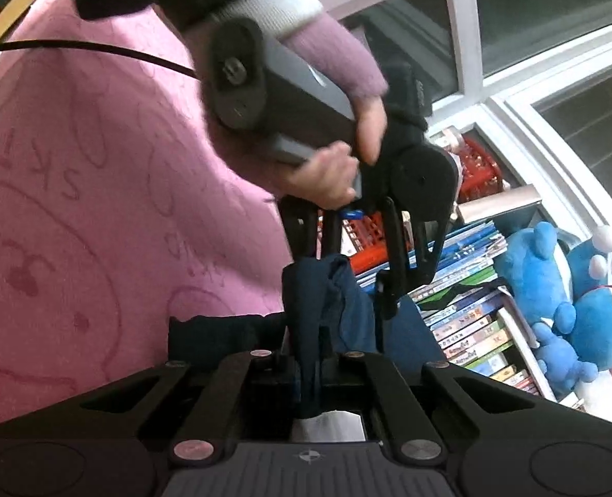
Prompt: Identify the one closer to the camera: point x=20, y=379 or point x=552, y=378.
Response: Point x=20, y=379.

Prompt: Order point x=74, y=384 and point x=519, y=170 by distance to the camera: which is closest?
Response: Point x=74, y=384.

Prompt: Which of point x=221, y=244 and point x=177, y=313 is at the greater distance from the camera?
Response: Point x=221, y=244.

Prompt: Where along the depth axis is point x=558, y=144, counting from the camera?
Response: Approximately 0.768 meters.

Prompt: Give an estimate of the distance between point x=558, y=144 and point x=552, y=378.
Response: Approximately 0.566 meters.

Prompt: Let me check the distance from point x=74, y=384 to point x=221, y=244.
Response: Approximately 0.156 meters.

